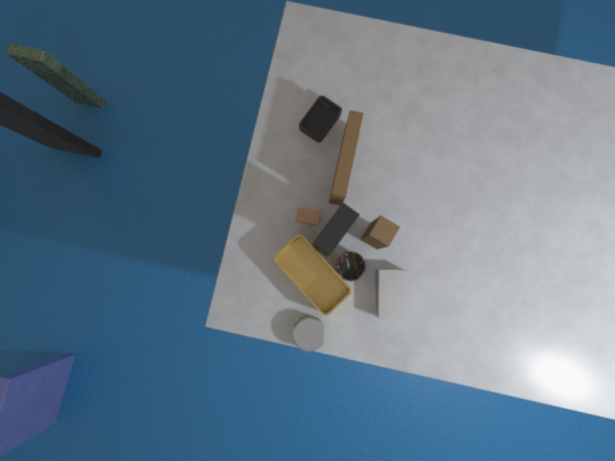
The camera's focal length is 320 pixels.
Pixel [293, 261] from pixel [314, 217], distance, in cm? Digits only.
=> 13
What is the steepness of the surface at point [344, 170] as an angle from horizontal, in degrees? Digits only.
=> 0
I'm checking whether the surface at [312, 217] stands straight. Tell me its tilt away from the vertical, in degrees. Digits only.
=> 89
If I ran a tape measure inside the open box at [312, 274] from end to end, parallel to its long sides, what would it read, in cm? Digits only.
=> 19
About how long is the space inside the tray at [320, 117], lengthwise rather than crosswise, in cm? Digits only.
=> 10
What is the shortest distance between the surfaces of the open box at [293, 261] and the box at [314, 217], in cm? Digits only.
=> 4
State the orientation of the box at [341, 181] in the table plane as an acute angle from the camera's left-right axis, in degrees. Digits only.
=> 78
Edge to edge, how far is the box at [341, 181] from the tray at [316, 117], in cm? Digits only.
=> 3
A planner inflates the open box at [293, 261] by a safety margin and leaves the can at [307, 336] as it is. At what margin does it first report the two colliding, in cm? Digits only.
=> 2
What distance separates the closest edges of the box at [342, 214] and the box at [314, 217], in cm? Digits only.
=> 2
